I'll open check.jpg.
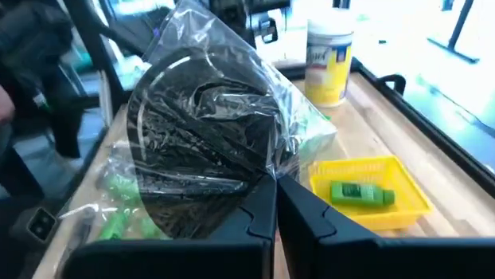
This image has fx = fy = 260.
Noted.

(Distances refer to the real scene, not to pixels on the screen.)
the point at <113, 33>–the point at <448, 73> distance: 114.9 in.
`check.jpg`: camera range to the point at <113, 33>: 25.7 in.
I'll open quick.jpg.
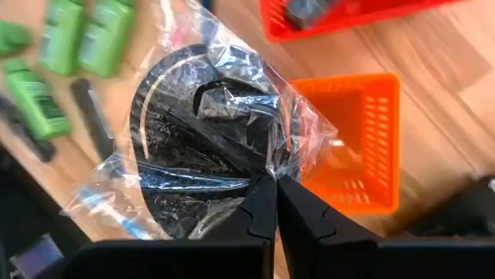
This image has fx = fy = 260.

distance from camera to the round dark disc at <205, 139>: 4.6 in.
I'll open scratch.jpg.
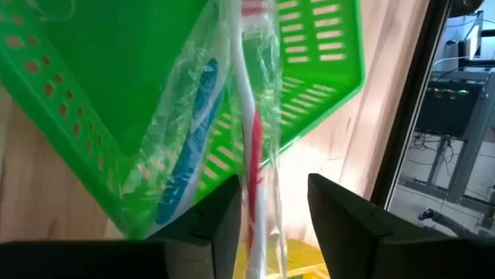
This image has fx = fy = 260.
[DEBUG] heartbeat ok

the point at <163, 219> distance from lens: 3.6 in.
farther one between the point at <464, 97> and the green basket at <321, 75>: The point at <464, 97>.
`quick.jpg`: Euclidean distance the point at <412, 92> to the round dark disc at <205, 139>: 8.3 in.
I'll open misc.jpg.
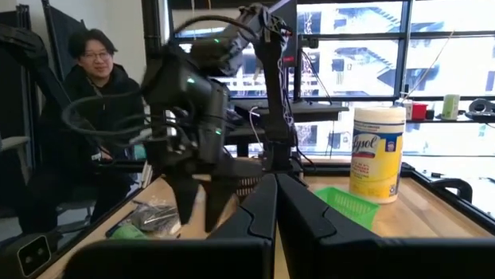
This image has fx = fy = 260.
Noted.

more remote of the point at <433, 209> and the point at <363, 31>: The point at <363, 31>.
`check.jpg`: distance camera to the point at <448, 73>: 95.8 in.
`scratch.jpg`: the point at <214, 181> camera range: 4.9 in.
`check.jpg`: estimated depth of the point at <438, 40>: 117.3 in.
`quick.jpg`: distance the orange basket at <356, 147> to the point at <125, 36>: 10.5 in.
